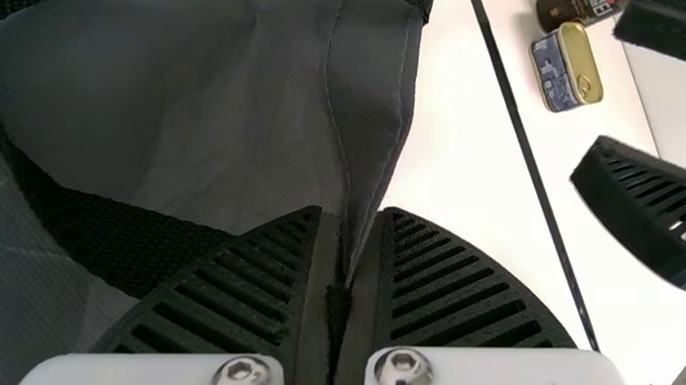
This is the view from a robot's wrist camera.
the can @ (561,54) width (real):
0.066 m
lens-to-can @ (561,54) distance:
0.582 m
